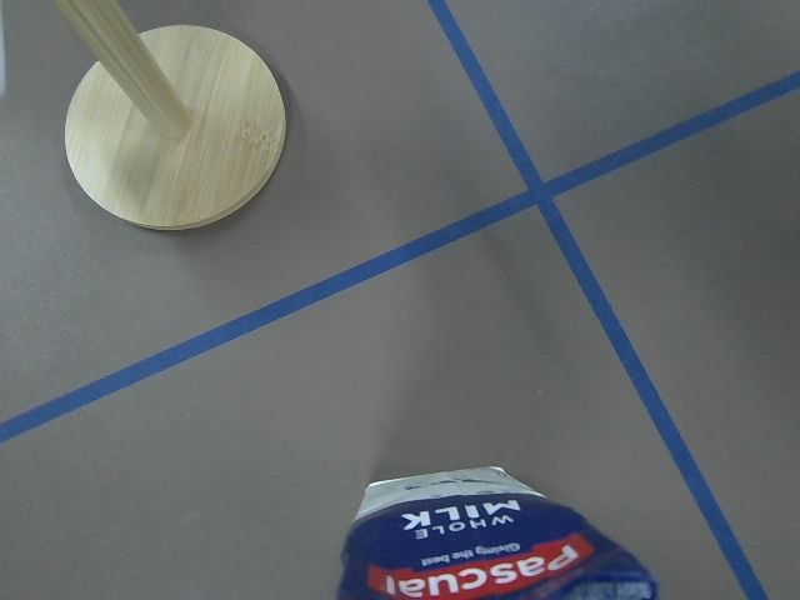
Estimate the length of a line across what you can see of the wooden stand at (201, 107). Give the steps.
Physical span ≈ 12.5 cm
Endpoints: (68, 118), (281, 101)
Span in the image = √((281 - 68)² + (118 - 101)²) = 214 px
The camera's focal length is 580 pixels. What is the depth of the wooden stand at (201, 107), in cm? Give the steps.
Distance from the camera = focal length · physical span / span in the image = 580 · 12.5 / 214 = 33.9 cm
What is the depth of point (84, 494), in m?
0.31
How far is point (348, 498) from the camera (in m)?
0.31
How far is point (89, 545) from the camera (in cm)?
30.4
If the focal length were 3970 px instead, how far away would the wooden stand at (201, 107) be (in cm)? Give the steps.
Distance from the camera = focal length · physical span / span in the image = 3970 · 12.5 / 214 = 231.9 cm
